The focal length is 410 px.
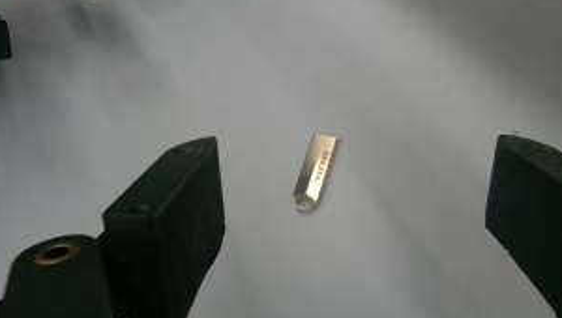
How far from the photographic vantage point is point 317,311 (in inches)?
6.33

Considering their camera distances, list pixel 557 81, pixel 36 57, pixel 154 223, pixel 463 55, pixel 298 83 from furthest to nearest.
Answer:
pixel 36 57, pixel 298 83, pixel 463 55, pixel 557 81, pixel 154 223

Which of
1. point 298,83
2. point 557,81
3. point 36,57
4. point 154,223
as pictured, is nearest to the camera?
point 154,223

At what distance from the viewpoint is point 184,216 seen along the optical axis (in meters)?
0.081

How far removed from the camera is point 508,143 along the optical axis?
9.0 centimetres

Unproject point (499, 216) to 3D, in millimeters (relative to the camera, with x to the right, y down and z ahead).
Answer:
(53, 14, 93)

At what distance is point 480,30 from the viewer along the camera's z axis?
0.646 ft

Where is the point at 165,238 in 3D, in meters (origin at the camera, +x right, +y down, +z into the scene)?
(-0.020, 0.014, 0.073)

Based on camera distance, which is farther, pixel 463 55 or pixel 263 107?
pixel 263 107

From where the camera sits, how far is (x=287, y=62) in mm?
229

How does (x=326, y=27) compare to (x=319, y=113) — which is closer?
(x=319, y=113)

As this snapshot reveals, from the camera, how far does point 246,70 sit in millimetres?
236

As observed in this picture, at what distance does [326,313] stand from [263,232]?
0.152ft

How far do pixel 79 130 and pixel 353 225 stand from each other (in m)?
0.179

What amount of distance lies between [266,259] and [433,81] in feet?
0.378

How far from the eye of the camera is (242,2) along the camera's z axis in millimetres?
266

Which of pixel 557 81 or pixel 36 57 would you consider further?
pixel 36 57

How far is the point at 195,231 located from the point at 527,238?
71 mm

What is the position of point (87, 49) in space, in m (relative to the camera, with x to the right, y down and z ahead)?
(-0.130, -0.074, 0.293)

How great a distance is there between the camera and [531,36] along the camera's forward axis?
18.6 centimetres

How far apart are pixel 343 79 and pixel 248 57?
0.062 metres

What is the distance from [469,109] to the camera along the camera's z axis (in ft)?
0.588

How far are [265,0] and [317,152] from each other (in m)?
0.119
